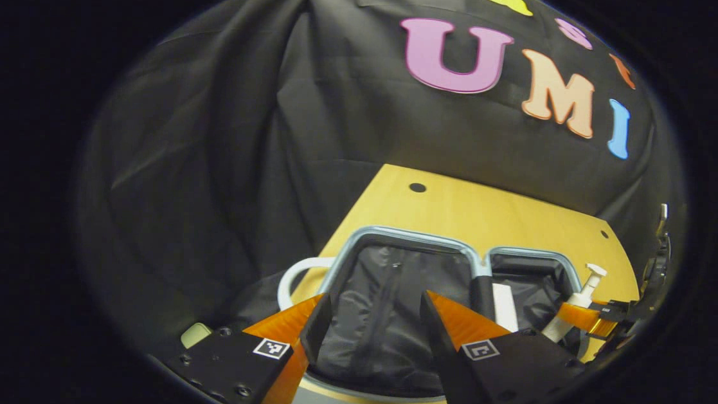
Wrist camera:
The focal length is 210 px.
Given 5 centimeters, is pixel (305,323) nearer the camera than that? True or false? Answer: False
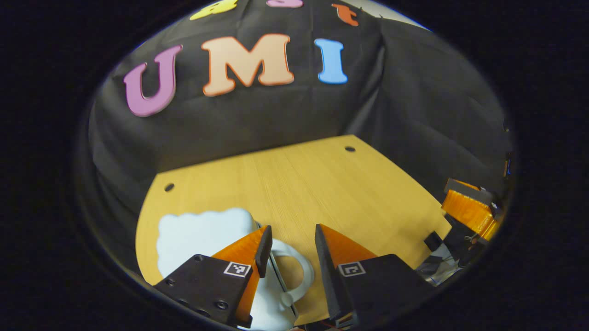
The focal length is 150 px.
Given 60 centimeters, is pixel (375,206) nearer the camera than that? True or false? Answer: True
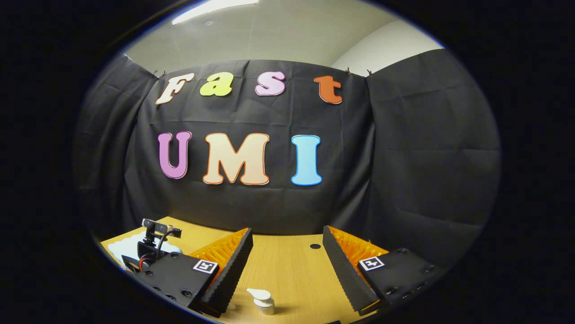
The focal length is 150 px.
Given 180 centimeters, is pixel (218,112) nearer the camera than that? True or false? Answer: True
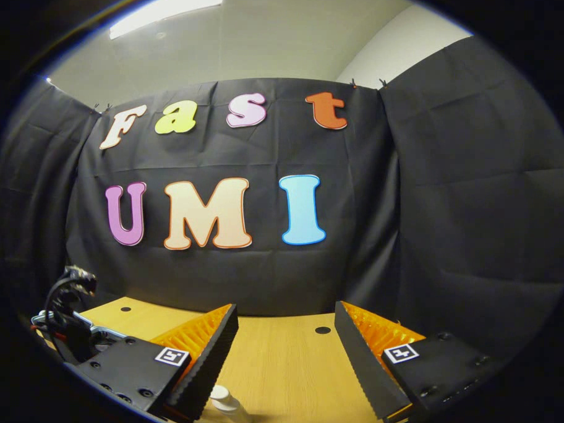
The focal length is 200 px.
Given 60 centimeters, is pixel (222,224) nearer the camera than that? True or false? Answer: False
